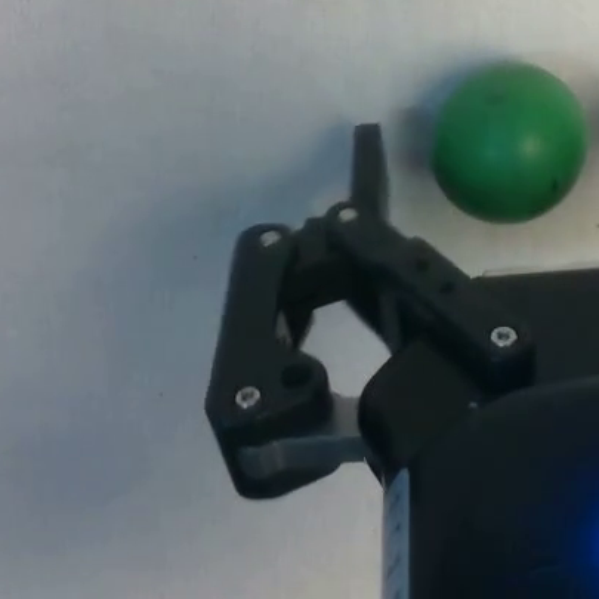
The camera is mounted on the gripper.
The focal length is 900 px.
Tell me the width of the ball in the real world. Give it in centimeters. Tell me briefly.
From the image, the width of the ball is estimated at 4.1 cm.
